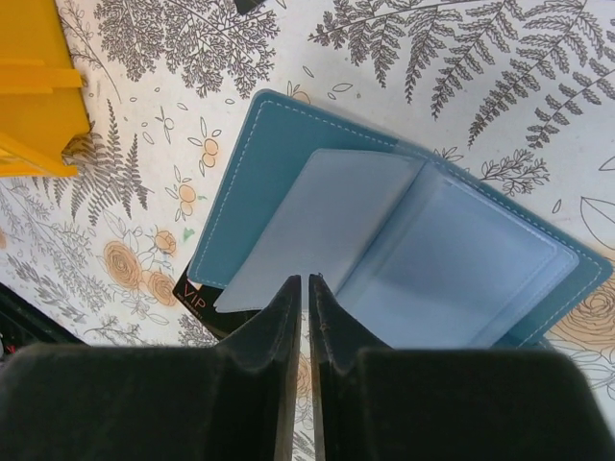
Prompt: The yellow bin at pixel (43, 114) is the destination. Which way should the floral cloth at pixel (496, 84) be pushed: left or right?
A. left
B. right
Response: A.

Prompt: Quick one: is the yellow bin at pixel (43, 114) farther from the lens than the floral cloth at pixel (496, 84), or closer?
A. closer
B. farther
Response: B.

